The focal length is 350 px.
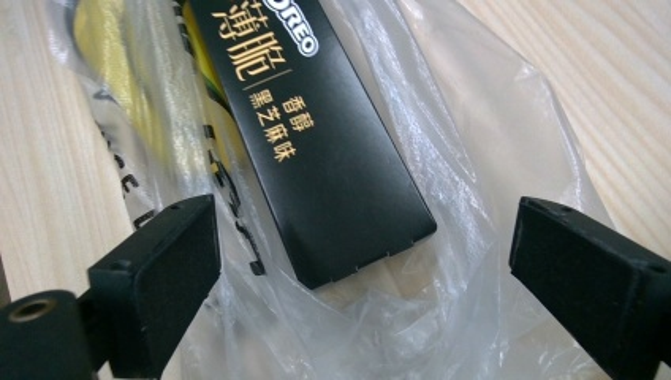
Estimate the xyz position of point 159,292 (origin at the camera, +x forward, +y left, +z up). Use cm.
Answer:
(6.6, 3.4, -2.0)

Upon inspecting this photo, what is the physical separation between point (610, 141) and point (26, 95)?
32.9 centimetres

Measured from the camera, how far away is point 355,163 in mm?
135

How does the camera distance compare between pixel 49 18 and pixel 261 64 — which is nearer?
pixel 261 64

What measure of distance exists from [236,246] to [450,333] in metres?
0.107

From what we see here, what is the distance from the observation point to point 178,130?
0.490ft

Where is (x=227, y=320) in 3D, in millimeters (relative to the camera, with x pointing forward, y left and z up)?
(167, 53, -64)

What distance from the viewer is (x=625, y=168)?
0.175m

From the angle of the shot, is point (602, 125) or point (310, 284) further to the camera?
point (602, 125)

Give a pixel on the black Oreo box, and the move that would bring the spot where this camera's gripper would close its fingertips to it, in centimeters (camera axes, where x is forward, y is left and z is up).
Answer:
(317,149), offset (2.3, 1.6, 2.2)

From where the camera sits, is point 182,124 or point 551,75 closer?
point 182,124

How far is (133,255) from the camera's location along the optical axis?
0.209 feet

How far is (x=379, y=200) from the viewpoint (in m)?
0.132

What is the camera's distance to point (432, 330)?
162 mm

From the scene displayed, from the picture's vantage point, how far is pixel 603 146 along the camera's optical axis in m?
0.179

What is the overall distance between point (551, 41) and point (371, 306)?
7.06 inches

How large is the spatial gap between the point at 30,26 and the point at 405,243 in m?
0.262

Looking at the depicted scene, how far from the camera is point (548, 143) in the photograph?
0.594ft
